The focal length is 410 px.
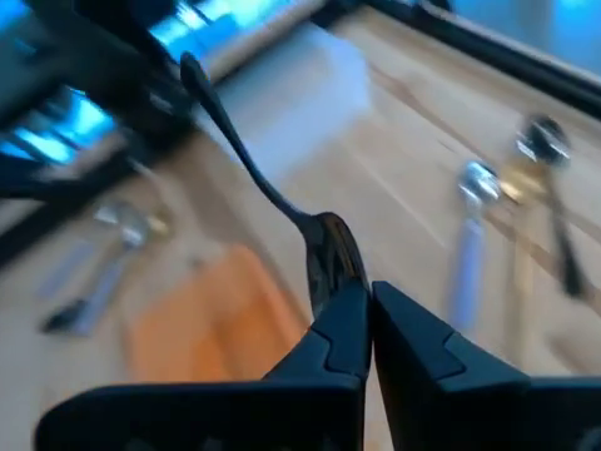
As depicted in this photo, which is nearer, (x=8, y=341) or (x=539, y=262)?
(x=539, y=262)

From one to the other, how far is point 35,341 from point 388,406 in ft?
1.830

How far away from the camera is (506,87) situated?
411 millimetres

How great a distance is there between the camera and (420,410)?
0.210ft

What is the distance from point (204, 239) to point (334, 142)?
191 mm

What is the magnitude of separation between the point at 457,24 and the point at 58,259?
0.616 meters

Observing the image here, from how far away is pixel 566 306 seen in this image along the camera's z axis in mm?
276

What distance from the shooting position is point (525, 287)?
0.296m

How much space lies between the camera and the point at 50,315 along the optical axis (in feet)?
1.737

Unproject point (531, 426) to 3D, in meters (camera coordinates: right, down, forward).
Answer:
(0.021, 0.018, 0.035)

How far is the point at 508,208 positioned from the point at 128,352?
402mm

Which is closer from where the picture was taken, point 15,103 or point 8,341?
point 8,341

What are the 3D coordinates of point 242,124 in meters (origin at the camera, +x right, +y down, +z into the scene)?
(-0.080, -0.142, 0.580)

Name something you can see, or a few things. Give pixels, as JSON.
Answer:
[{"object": "glossy black spoon", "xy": [258, 177]}, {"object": "handle", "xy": [220, 114]}]

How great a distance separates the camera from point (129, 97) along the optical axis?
1.863ft

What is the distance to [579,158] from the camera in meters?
0.331

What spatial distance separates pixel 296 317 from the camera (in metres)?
0.373

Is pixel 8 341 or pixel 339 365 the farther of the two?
pixel 8 341
